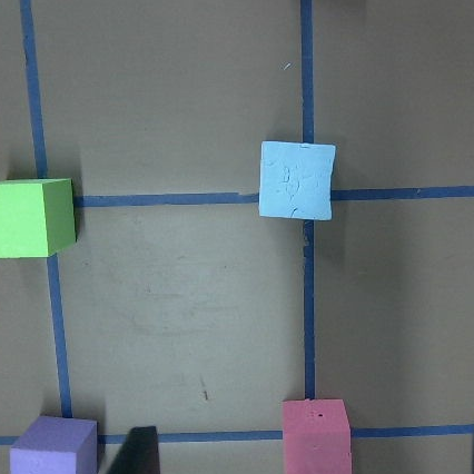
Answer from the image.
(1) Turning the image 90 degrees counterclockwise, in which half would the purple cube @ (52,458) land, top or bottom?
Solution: bottom
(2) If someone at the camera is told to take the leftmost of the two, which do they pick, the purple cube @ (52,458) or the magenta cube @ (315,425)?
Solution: the purple cube
